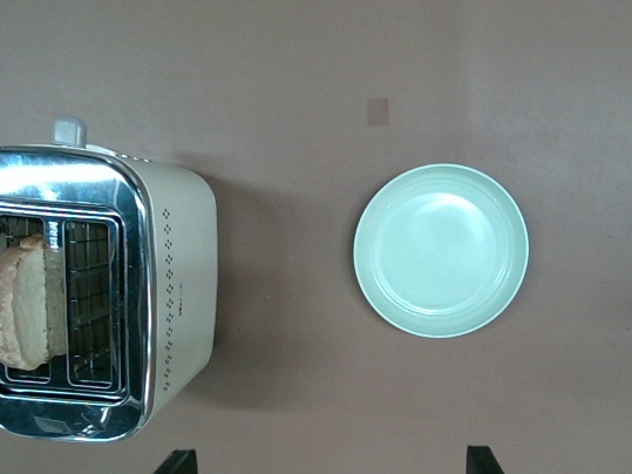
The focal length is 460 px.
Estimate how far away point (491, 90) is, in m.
0.507
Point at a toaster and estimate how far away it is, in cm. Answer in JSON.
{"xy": [127, 223], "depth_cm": 35.7}
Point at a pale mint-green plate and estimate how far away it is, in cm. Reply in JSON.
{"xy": [442, 243], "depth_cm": 53.1}
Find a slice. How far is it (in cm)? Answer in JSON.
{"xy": [25, 304], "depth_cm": 33.9}
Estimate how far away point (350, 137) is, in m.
0.518
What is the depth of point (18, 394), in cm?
38.1
